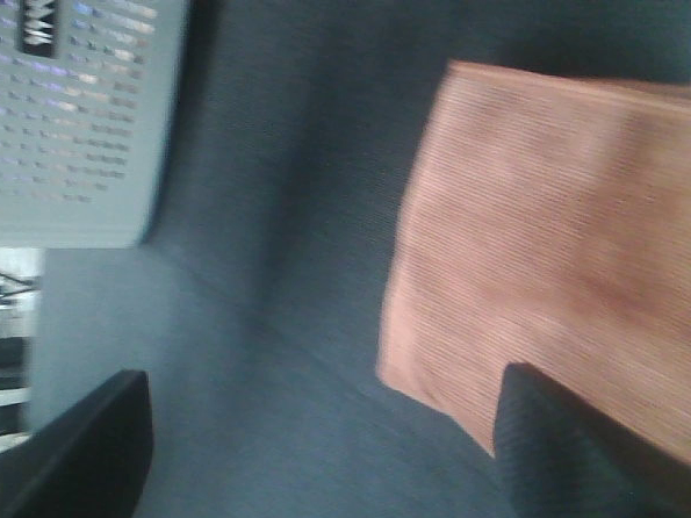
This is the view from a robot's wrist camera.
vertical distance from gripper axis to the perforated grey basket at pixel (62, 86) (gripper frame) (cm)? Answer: up by 4.5
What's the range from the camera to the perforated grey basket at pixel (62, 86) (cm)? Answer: 33.3
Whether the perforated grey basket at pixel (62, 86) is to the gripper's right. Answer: no
